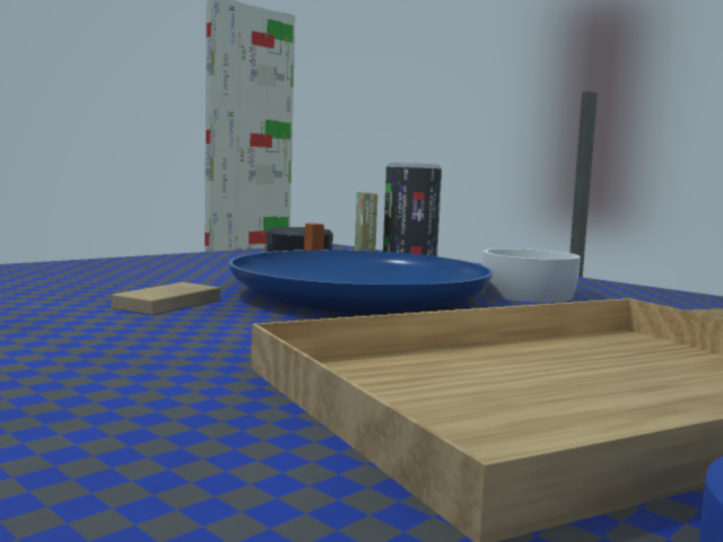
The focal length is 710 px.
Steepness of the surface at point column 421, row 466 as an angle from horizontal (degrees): 90 degrees
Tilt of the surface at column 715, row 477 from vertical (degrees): 90 degrees
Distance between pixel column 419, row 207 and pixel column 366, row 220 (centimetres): 6.3 centimeters
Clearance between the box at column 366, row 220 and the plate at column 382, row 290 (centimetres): 8.7 centimeters
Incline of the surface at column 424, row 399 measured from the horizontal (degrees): 0 degrees
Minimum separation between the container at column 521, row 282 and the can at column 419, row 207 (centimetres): 13.4 centimeters
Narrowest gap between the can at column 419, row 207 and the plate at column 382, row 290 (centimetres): 9.9 centimeters
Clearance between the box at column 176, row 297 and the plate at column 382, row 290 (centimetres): 1.5 centimeters
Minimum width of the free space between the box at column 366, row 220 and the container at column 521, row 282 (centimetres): 16.3 centimeters
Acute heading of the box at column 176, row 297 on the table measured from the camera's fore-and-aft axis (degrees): 27 degrees
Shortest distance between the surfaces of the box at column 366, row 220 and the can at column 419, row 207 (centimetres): 1.4 centimeters
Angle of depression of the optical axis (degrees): 8 degrees
